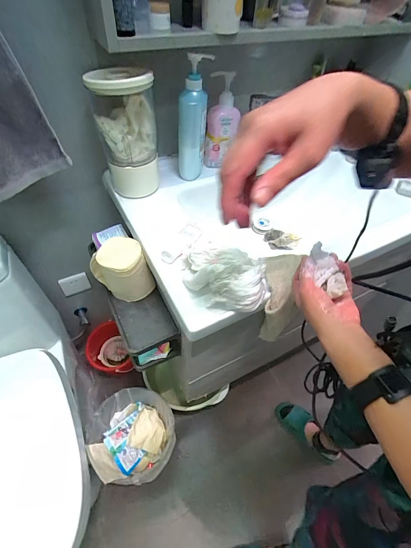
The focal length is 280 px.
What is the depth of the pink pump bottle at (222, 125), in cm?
71.2
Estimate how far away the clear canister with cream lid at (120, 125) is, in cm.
62.9
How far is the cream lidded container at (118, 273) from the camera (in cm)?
63.0
